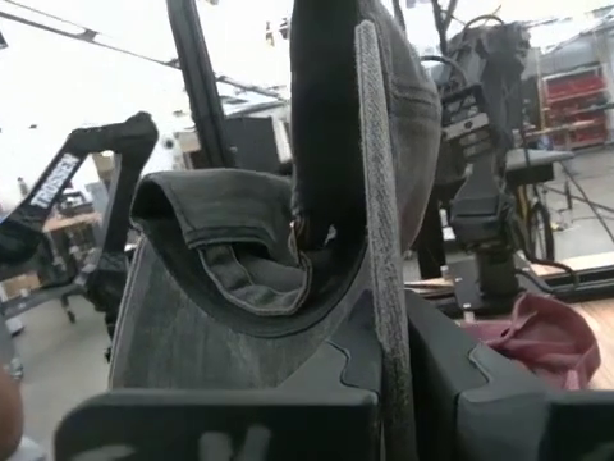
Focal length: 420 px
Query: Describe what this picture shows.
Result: A black gripper holds up a piece of dark grey fabric in a bright workshop, with robot arms on both sides and a crumpled reddish cloth on the table to the right.
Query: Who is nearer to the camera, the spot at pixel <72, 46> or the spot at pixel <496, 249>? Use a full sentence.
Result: Between the spot at pixel <72, 46> and the spot at pixel <496, 249>, the one more in the foreground is the spot at pixel <496, 249>.
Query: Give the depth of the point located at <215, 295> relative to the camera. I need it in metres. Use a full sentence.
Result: In this image, the depth of the point located at <215, 295> is roughly 0.18 meters.
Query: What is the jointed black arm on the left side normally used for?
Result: moving and handling objects
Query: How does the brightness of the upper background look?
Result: very bright and washed out
